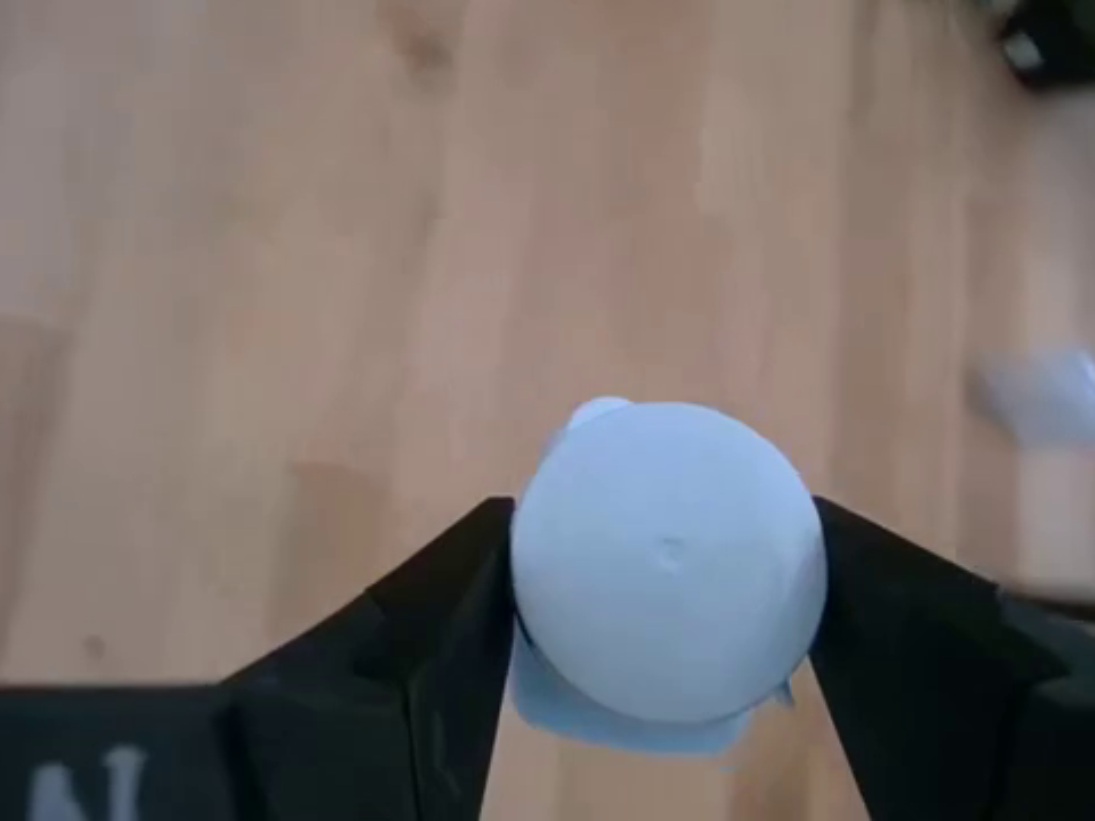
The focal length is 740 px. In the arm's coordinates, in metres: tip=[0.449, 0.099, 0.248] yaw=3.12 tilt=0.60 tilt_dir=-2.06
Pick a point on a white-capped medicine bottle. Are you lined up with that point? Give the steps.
White-capped medicine bottle: at (669, 559)
Going straight down, the gripper lands at: (641, 529)
Offset right in the picture ≈ -0.005 m (as if seen from straight overhead; perspective puts the point's pixel right of the landing spot)
Offset up in the picture ≈ -0.004 m
Picture right, in the arm's axes = (cos(yaw), sin(yaw)) = (cos(3.12), sin(3.12)) = (-1.000, 0.022)
Picture up, in the arm's axes = (-sin(yaw), cos(yaw)) = (-0.022, -1.000)
Move = offset right × picture right + offset up × picture up = -0.005 × (-1.000, 0.022) + (-0.004) × (-0.022, -1.000) = (0.005, 0.004) m
New position = tip + move = (0.449, 0.099) + (0.005, 0.004) = (0.454, 0.103) m
Length of the move = √(0.005² + 0.004²) = 0.006 m
Lined up (within 0.02 m)? 0.006 < 0.02, so yes
